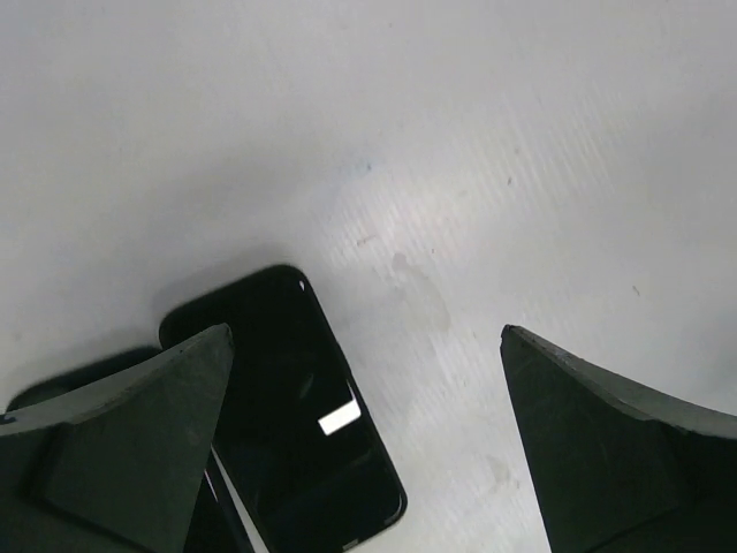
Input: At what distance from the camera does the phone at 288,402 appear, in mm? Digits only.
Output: 223
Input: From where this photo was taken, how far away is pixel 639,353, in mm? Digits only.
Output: 261
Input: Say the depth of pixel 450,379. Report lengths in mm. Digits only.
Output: 242
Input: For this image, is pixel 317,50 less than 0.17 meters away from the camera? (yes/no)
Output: No
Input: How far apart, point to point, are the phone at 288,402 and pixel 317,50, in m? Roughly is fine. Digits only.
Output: 0.17
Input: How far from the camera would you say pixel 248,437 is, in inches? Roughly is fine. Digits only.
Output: 9
